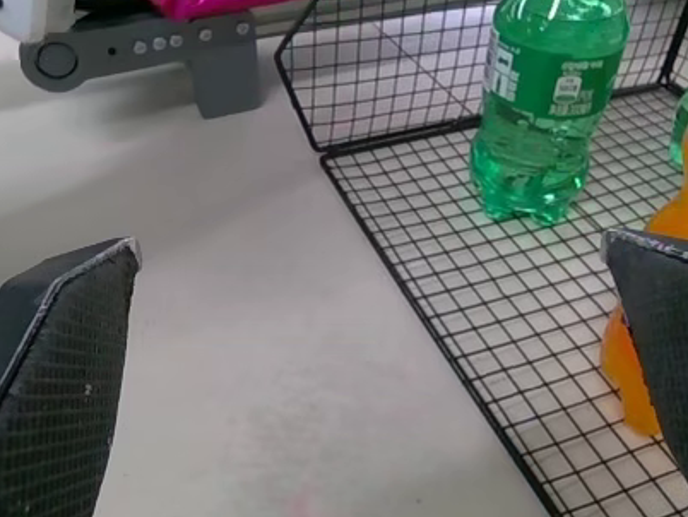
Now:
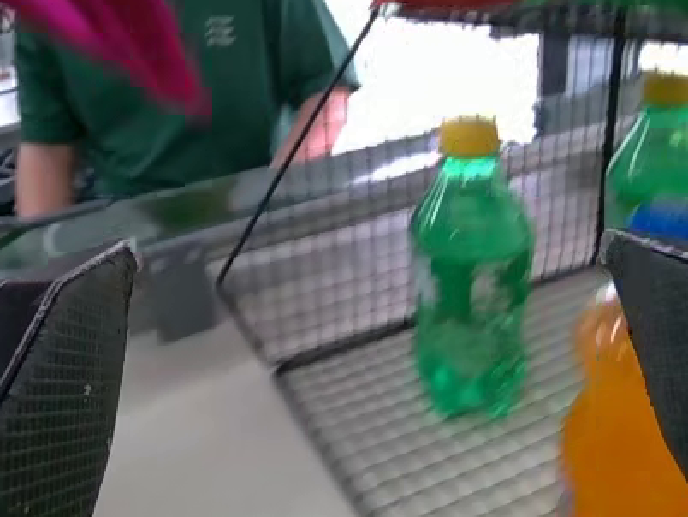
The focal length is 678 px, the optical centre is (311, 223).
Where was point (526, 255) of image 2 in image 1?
[617, 59]
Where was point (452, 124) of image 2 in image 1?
out of view
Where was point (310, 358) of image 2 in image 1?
[361, 148]
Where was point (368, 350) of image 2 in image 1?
[419, 146]
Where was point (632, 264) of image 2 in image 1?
on the gripper
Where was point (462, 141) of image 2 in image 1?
out of view
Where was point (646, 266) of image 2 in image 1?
on the gripper
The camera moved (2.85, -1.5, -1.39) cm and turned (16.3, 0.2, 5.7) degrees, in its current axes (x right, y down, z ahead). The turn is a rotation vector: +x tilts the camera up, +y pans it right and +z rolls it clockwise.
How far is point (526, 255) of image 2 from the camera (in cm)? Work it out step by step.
In image 1: (617, 59)
Lens distortion: small
Corrected for the turn = (617, 59) rotated by (-16.3, -0.2, -5.7) degrees = (596, 227)
Disparity in x = 596 - 526 = 70 px
Pixels from centre = 596 - 311 = 285 px
Depth = (focal length × move right - pixels from centre × move ahead) / disparity = (678 × 2.85 - 285 × (-1.39)) / 70 = (1932.3 - (-396.15)) / 70 = 2328.45 / 70 = 33.3 cm
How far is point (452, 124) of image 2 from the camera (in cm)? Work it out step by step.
In image 1: out of view, so can't triangulate
Depth by eye ≈ 31.4 cm
